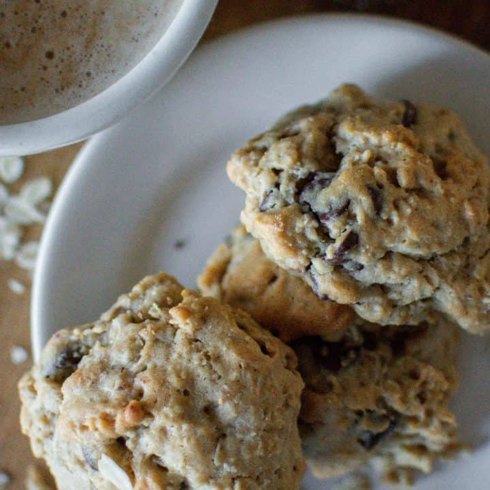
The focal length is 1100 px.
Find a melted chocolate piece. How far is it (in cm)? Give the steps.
Position in the image: (330, 352)
Edge pixels: (292, 343), (356, 360)
Span in pixels = sqrt((356 - 292)^2 + (360 - 343)^2) = 66 px
Real span: about 1.5 cm
Depth = focal length * real span / span in pixels = 1100 * 1.5 / 66 = 25.0 cm
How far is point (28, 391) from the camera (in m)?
0.244
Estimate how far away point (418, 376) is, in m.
0.253
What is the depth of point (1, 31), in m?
0.231
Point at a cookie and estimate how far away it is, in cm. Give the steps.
Position in the image: (166, 398)
Edge pixels: (21, 392), (299, 404)
Span in pixels = sqrt((299 - 21)^2 + (404 - 392)^2) = 278 px
Real span: about 5.7 cm
Depth = focal length * real span / span in pixels = 1100 * 5.7 / 278 = 22.6 cm
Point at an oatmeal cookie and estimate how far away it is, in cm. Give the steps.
Position in the image: (350, 370)
Edge pixels: (215, 252), (448, 454)
Span in pixels = sqrt((448 - 215)^2 + (454 - 252)^2) = 308 px
Real span: about 7.1 cm
Depth = focal length * real span / span in pixels = 1100 * 7.1 / 308 = 25.4 cm
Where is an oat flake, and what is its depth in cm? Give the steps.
Position in the image: (22, 211)
Edge pixels: (5, 204), (43, 221)
Span in pixels = sqrt((43 - 5)^2 + (221 - 204)^2) = 42 px
Real span: about 1.1 cm
Depth = focal length * real span / span in pixels = 1100 * 1.1 / 42 = 28.8 cm
